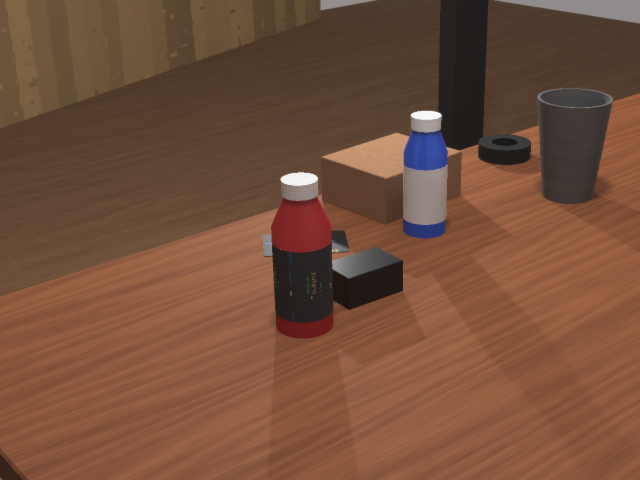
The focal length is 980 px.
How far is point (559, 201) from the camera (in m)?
1.082
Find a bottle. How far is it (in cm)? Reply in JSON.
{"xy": [302, 260], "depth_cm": 79.2}
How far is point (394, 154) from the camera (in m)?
1.087
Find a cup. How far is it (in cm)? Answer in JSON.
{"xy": [571, 142], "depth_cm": 104.4}
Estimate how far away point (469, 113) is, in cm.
280.3
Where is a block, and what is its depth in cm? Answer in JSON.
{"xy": [366, 277], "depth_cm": 86.4}
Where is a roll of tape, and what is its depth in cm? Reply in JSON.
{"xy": [504, 149], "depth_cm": 119.7}
